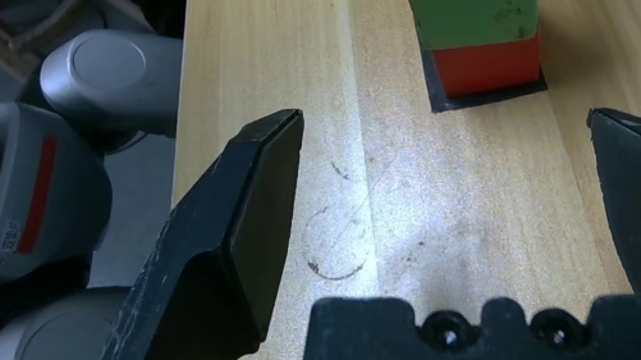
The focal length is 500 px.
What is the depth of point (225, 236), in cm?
8.1
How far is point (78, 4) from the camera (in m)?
1.156
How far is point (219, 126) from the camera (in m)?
0.237
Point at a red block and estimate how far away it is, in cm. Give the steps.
Pixel: (470, 69)
Edge pixels: (439, 75), (539, 55)
Apparent span = sqrt((539 - 439)^2 + (75 - 55)^2) = 102 px
Actual span ≈ 3.9 cm
Distance from the camera = focal length * actual span / apparent span = 500 * 3.9 / 102 = 19.1 cm
